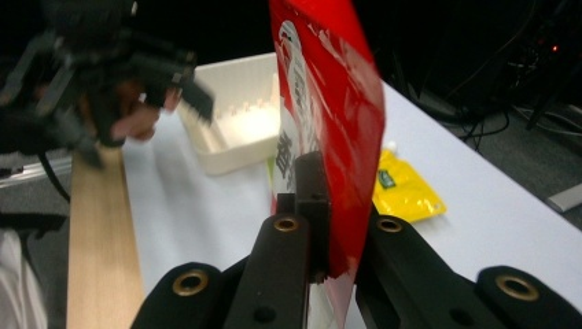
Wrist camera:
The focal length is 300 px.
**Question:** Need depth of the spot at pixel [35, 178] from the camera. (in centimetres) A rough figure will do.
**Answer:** 122 centimetres

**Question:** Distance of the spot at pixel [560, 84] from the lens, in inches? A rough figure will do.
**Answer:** 49 inches

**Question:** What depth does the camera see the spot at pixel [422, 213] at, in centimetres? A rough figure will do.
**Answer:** 35 centimetres

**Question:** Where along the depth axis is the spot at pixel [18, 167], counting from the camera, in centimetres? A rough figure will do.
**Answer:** 122 centimetres

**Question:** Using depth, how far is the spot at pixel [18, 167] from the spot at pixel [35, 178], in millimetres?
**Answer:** 79 millimetres

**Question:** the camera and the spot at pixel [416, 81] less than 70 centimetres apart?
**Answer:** no

